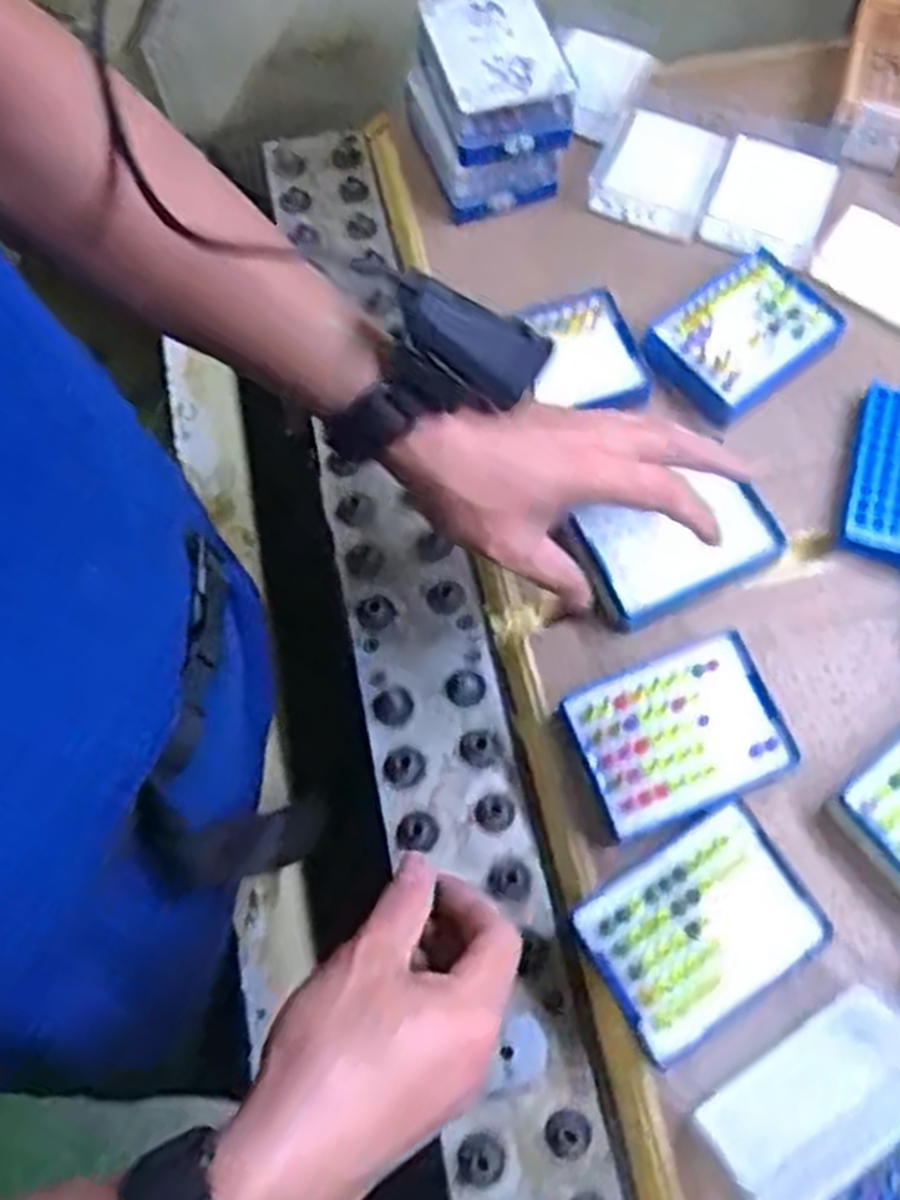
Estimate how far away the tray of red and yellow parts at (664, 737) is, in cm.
53.2
